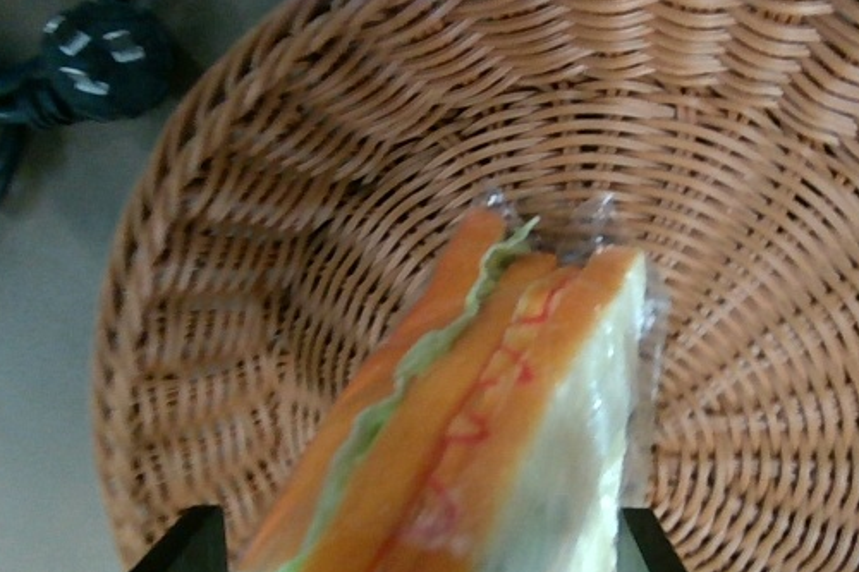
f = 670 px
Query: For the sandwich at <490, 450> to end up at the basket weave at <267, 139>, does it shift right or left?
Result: left
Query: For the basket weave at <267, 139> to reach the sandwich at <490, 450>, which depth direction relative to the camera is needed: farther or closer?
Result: closer
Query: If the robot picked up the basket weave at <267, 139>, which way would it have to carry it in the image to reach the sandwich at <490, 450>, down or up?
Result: down
